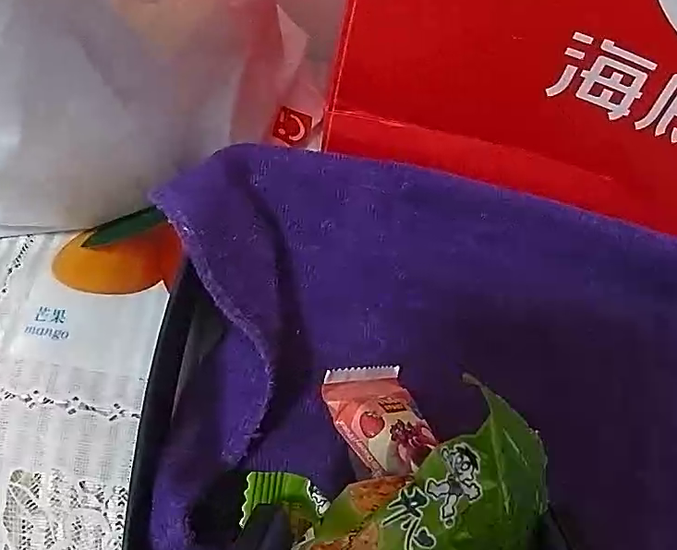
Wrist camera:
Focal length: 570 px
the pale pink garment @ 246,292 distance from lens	not in the image
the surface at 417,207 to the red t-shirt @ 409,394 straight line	red t-shirt not found
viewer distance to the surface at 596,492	16.7cm
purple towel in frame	yes
